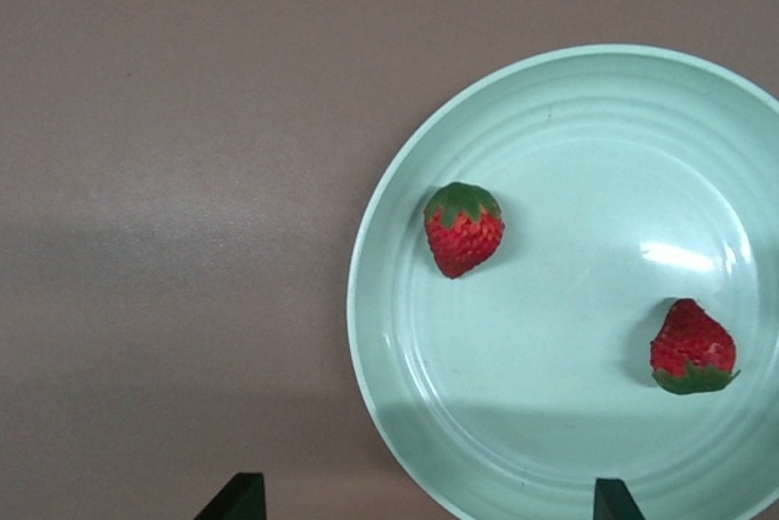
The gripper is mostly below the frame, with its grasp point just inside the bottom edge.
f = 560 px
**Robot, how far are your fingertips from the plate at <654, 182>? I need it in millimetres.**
roughly 153 millimetres

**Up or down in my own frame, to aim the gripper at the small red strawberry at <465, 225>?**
up

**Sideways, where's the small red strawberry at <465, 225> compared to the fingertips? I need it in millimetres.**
right: 10 millimetres

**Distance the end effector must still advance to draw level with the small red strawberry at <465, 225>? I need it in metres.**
roughly 0.048 metres

